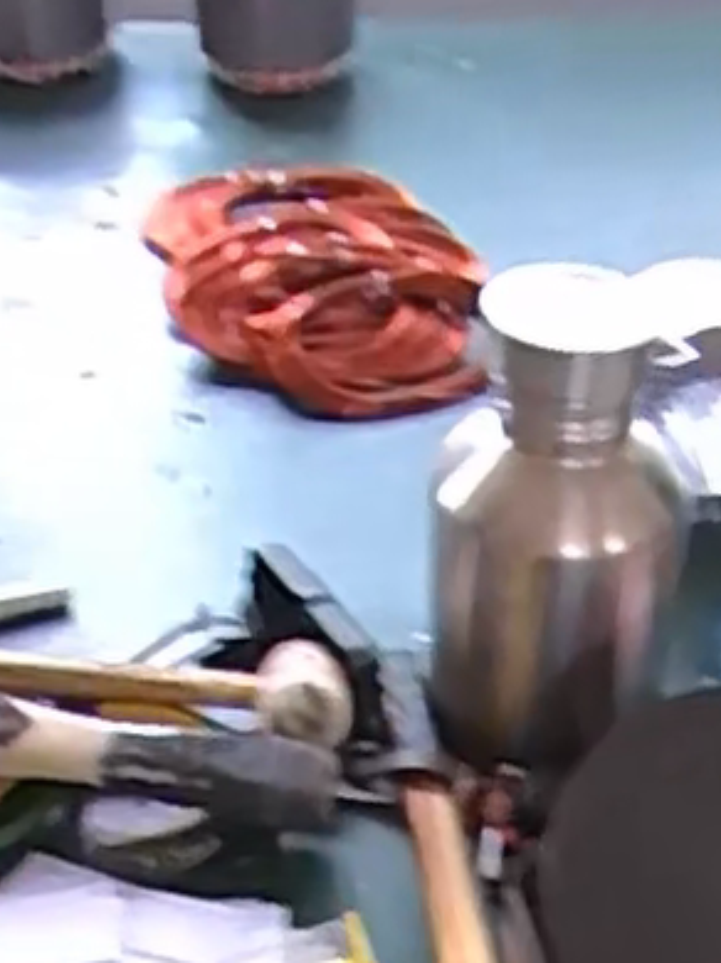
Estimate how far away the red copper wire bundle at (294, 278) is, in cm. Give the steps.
Opposite edges: (162, 284), (484, 282)
True size ~ 22.7 cm
Size in pixels = sqrt((484 - 162)**2 + (284 - 282)**2) = 322 px
Focal length ~ 1610 px
Distance from the camera = focal length * true size / size in pixels = 1610 * 22.7 / 322 = 113.5 cm
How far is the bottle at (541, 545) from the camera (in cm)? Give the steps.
Opposite edges: (560, 261), (554, 770)
True size ~ 24.3 cm
Size in pixels = sqrt((560 - 554)**2 + (770 - 261)**2) = 509 px
Distance from the camera = focal length * true size / size in pixels = 1610 * 24.3 / 509 = 76.9 cm
